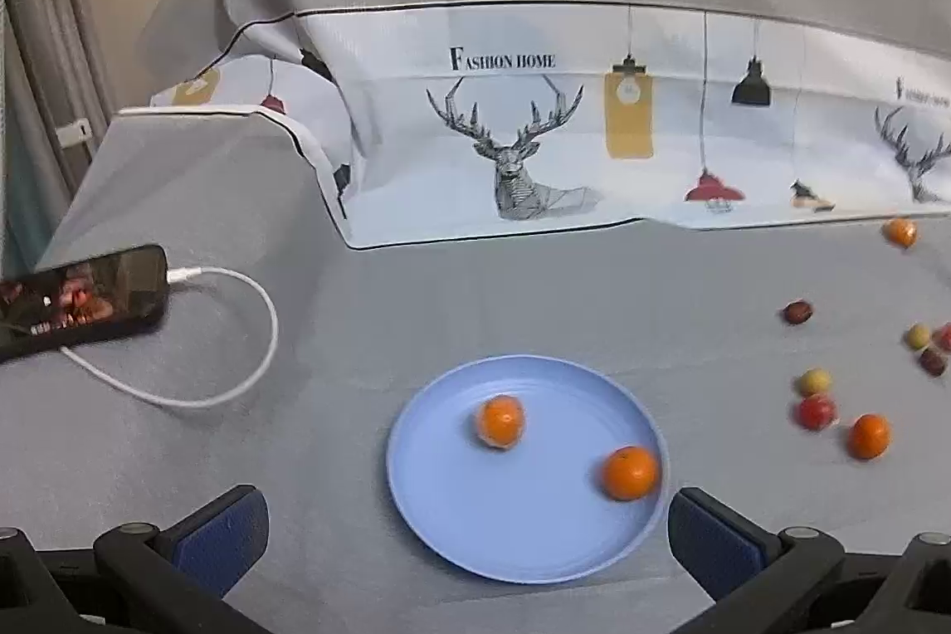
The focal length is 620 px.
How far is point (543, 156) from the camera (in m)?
0.718
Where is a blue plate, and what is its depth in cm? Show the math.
Pixel: (456, 536)
Opposite edges: (386, 469), (665, 469)
Apparent span = 665 - 386 = 279 px
Physical span ≈ 19.6 cm
Depth = focal length * physical span / apparent span = 620 * 19.6 / 279 = 43.6 cm
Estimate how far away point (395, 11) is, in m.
0.633
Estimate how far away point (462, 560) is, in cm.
37.5
